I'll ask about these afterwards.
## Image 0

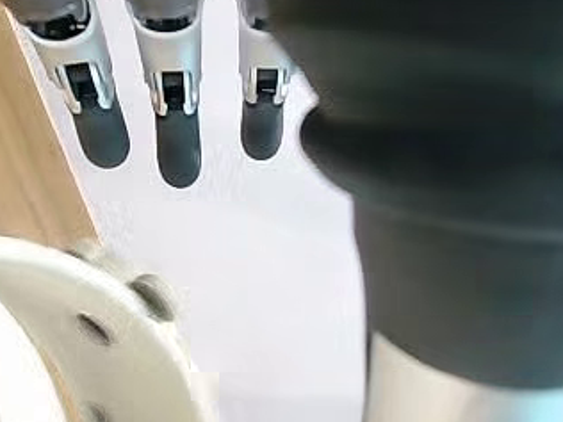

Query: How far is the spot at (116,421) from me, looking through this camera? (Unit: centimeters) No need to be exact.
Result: 10 cm.
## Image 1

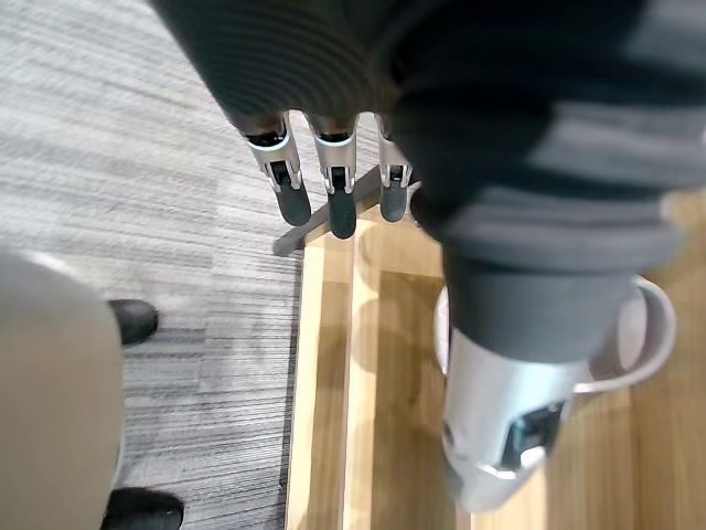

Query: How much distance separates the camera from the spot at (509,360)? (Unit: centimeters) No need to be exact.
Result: 6 cm.
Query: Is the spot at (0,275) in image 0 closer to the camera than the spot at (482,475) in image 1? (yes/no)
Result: No.
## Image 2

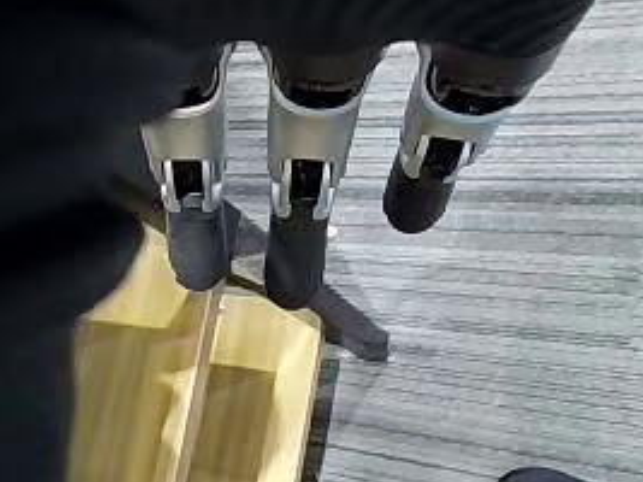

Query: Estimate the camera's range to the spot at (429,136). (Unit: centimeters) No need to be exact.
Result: 14 cm.
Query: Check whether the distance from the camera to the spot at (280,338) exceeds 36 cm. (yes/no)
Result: Yes.
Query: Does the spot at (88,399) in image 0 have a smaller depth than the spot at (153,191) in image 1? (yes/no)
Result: Yes.
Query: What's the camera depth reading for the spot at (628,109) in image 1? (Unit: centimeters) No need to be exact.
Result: 4 cm.
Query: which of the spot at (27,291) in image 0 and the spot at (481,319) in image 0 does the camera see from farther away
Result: The spot at (27,291) in image 0.
